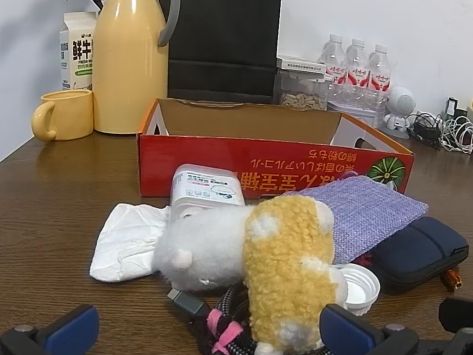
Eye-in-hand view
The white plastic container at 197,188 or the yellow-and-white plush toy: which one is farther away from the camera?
white plastic container

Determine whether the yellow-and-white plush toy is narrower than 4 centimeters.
Nope.

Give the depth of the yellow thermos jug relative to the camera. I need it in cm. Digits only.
50.8

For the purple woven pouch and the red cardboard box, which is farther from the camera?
red cardboard box

